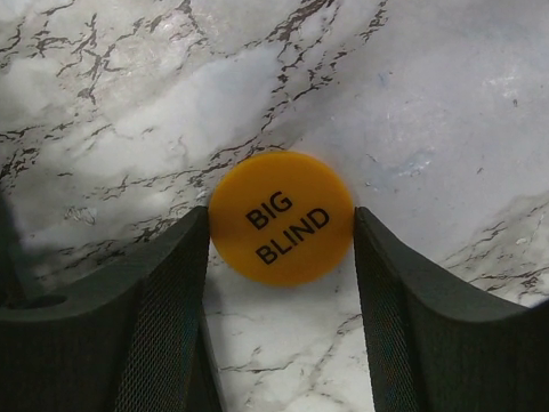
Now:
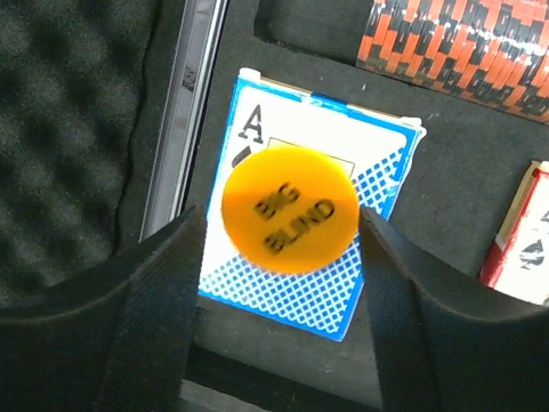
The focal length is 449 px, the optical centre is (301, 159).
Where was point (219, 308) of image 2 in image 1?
out of view
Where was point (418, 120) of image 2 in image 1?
out of view
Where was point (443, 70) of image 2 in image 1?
out of view
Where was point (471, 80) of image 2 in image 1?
out of view
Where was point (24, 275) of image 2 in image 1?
out of view
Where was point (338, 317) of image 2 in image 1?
out of view
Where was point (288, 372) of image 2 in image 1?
out of view
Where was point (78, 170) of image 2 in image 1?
out of view
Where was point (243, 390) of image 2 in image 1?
out of view
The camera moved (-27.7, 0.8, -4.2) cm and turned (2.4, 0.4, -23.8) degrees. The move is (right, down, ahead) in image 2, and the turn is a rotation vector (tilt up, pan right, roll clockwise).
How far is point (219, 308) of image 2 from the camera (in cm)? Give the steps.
Same point in image 1: out of view, so can't triangulate
Depth by eye ≈ 21.5 cm
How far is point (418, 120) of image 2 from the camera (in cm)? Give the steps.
Same point in image 1: out of view, so can't triangulate
Depth by eye ≈ 15.1 cm
